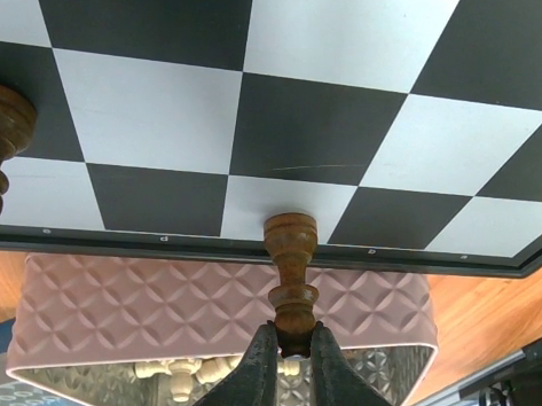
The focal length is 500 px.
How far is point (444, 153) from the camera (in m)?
0.12
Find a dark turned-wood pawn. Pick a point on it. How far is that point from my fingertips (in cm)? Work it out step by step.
Where the fingertips would meet: pixel (296, 332), depth: about 14.9 cm
Dark turned-wood pawn: pixel (292, 263), depth: about 14.4 cm
Forward = object depth - fingertip depth = 14.4 - 14.9 = -0.5 cm
Right of the fingertips: about -0.1 cm
Down from the fingertips: about -2.0 cm
Total distance = sqrt(forward^2 + right^2 + down^2) = sqrt((-0.5)^2 + (-0.1)^2 + (-2.0)^2) = 2.1 cm
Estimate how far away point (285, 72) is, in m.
0.10
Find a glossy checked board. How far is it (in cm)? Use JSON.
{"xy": [151, 108], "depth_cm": 10.7}
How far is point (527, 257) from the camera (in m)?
0.18
